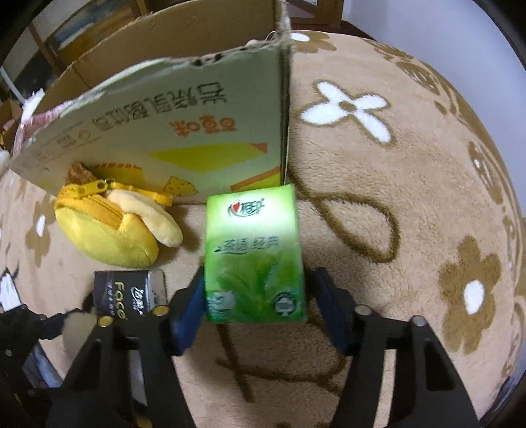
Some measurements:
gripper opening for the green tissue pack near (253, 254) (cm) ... 5.1
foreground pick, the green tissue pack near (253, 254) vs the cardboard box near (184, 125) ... cardboard box
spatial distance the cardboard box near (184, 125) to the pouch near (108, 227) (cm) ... 6.4
